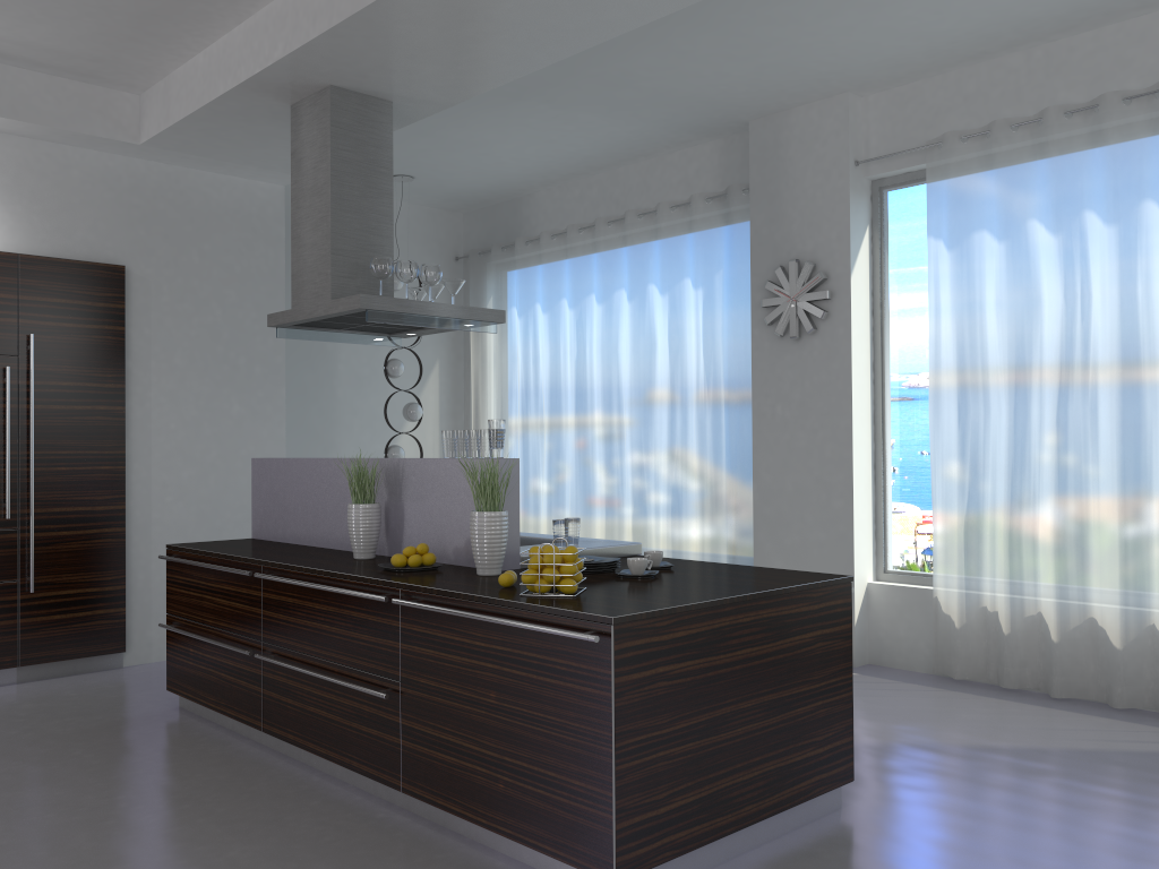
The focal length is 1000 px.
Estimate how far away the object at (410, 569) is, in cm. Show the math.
Endpoints: (379, 568), (443, 565)
True span ≈ 26.0 cm
Span in pixels = √((443 − 379)² + (568 − 565)²) = 64 px
Depth = focal length × true span ÷ span in pixels = 1000 × 26.0 ÷ 64 = 406.2 cm
